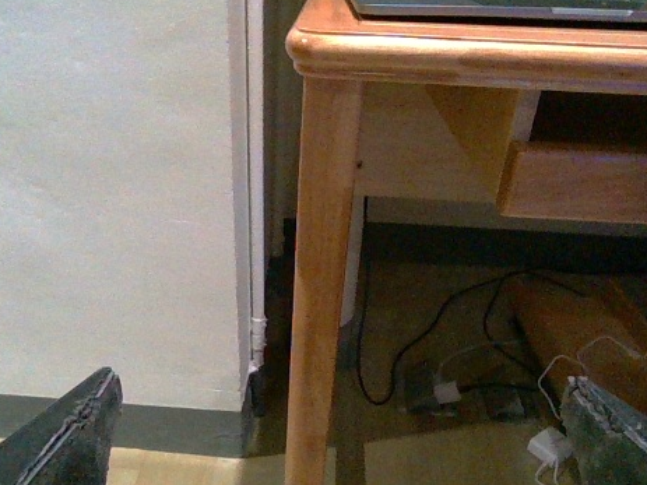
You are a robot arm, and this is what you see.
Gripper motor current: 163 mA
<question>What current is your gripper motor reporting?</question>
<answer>My gripper motor is reporting a current of 163 mA.</answer>
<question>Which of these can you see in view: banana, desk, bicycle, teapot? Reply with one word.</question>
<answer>Desk</answer>
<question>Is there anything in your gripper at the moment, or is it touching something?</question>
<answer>No, my gripper is open and isn't holding or touching anything.</answer>
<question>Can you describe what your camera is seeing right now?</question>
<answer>A wooden desk stands beside a white wall, with black and white cables and plugs lying on the floor underneath it.</answer>
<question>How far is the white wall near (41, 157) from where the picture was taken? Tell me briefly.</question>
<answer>Looks like 69.1 cm.</answer>
